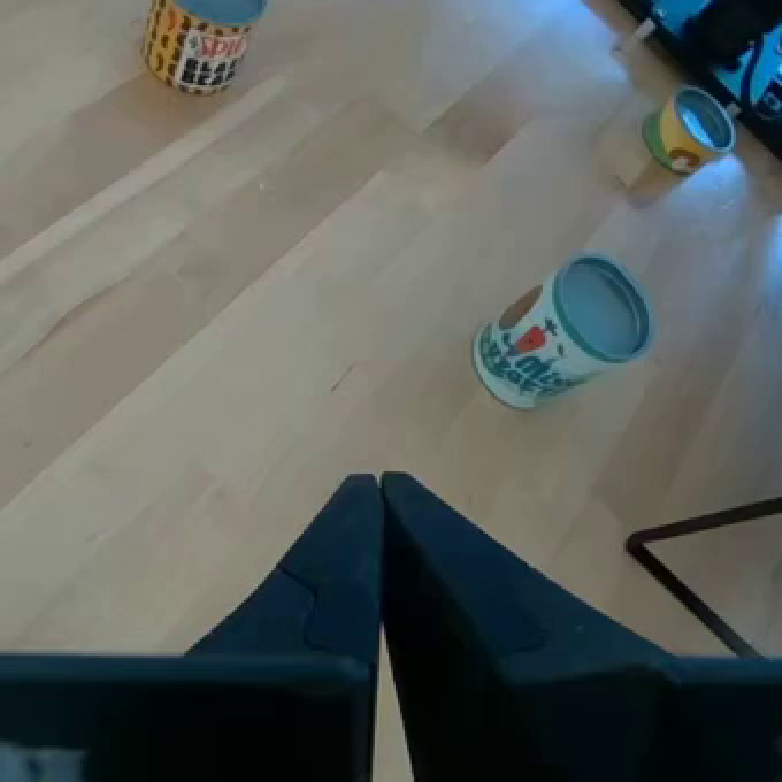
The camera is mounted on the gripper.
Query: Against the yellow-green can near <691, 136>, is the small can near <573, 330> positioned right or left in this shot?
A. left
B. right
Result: A.
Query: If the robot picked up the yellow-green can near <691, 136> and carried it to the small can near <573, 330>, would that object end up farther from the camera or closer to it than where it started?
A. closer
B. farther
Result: A.
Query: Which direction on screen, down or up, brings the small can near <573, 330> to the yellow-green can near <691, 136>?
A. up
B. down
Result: A.
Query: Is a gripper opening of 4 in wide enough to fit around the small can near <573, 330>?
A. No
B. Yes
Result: B.
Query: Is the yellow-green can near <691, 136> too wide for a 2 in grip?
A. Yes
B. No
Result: A.
